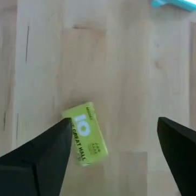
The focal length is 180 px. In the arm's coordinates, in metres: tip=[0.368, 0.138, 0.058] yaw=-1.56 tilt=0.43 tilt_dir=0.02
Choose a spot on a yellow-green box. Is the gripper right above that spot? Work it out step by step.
Yellow-green box: at (85, 141)
Where the gripper would land: (114, 121)
Gap right in the picture ~ -0.027 m
Gap up in the picture ~ -0.018 m
Picture right, in the arm's axes = (cos(yaw), sin(yaw)) = (cos(-1.56), sin(-1.56)) = (0.011, -1.000)
Picture up, in the arm's axes = (-sin(yaw), cos(yaw)) = (1.000, 0.011)
Move = gap right * picture right + gap up * picture up = -0.027 * (0.011, -1.000) + (-0.018) * (1.000, 0.011) = (-0.018, 0.027) m
Goal = tip + move = (0.368, 0.138) + (-0.018, 0.027) = (0.350, 0.165) m
Length of the move = sqrt((-0.018)**2 + 0.027**2) = 0.032 m
Lined up (within 0.02 m)? 0.032 >= 0.02, so no
